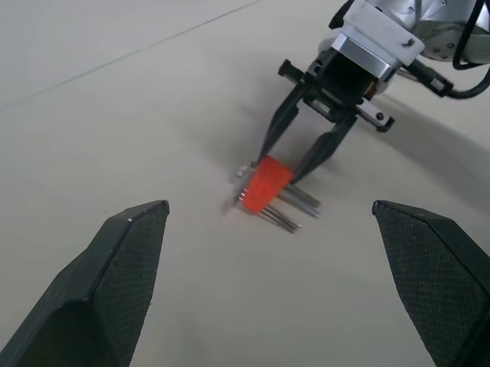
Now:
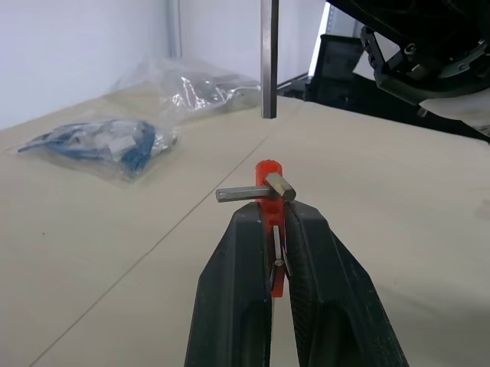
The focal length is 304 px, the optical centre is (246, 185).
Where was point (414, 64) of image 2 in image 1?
moved
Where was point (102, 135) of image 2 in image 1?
out of view
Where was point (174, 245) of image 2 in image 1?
[196, 44]
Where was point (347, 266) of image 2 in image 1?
on the gripper
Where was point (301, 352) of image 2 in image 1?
on the gripper
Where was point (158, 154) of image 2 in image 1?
out of view
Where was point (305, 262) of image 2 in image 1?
on the gripper
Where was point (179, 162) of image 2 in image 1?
out of view
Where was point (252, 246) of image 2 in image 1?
on the gripper
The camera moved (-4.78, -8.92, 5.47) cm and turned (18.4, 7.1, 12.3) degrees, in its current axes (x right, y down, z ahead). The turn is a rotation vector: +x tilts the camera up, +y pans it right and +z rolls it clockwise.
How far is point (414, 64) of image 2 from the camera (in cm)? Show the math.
Match in image 1: it moved, so can't triangulate
Depth by eye ~ 12.8 cm
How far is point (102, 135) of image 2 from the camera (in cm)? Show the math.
Match in image 1: out of view, so can't triangulate
Depth by eye ~ 43.0 cm
